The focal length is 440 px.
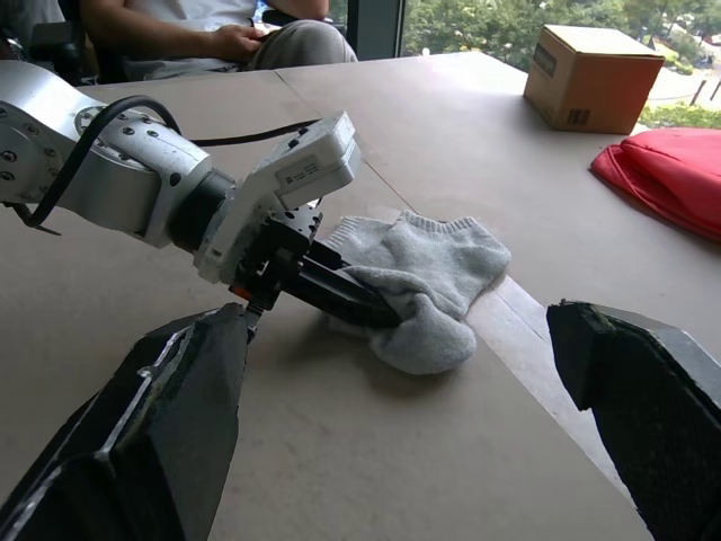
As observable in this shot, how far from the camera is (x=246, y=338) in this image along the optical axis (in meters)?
0.102

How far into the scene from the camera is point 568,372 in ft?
0.311

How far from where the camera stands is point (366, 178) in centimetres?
43.9

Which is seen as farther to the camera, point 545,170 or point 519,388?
point 545,170

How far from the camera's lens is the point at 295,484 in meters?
0.219

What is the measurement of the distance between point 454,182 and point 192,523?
0.416 m

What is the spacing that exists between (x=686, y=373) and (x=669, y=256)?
0.376 meters

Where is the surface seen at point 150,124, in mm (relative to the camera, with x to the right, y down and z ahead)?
(-121, -84, 250)

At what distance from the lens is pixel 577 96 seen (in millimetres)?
525

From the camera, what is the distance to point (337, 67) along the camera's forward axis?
733 mm

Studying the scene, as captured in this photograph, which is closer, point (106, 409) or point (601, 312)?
point (106, 409)

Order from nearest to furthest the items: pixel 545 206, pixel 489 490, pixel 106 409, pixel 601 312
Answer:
pixel 106 409, pixel 601 312, pixel 489 490, pixel 545 206

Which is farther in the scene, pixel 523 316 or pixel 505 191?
pixel 505 191

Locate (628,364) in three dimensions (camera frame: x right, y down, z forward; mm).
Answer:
(47, 17, 77)

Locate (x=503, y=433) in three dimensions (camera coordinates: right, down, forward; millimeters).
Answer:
(79, 90, 244)

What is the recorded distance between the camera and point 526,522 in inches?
8.27

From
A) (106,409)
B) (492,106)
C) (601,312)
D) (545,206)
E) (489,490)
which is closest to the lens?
(106,409)

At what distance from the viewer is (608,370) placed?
83 millimetres

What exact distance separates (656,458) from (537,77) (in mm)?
630

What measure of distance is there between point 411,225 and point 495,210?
3.76 inches

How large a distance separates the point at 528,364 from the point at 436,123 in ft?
1.193

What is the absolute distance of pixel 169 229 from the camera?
25.3 centimetres

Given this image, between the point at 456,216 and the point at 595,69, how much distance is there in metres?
0.283
